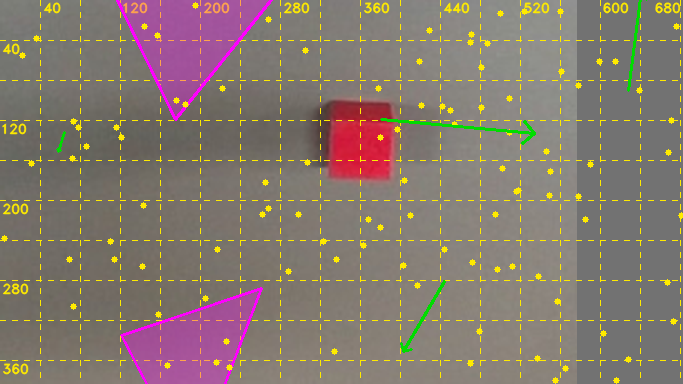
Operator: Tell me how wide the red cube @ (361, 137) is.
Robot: 36 mm
